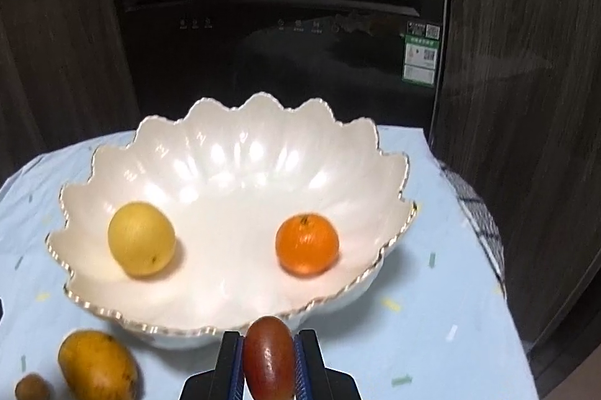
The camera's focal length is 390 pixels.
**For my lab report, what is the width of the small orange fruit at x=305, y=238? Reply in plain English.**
Roughly 4.6 centimeters.

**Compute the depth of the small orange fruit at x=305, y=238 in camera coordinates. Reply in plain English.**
Approximately 27.2 centimeters.

